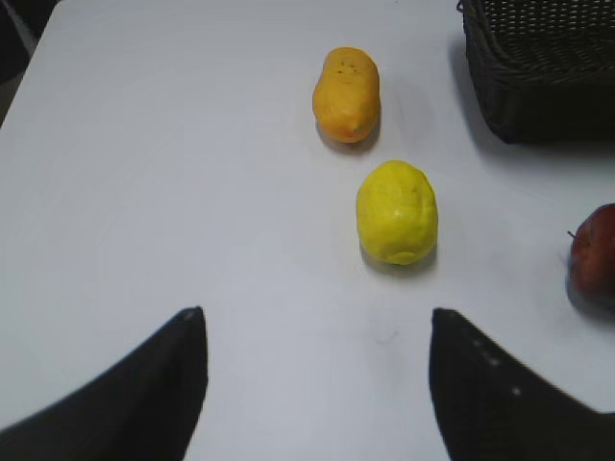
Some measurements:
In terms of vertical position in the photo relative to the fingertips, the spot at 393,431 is further down.
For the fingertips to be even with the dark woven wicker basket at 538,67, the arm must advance 271 millimetres.
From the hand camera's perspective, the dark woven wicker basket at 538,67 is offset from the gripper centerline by 53 millimetres up.
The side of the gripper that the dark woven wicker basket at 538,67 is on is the right.
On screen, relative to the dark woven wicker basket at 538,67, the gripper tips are lower.
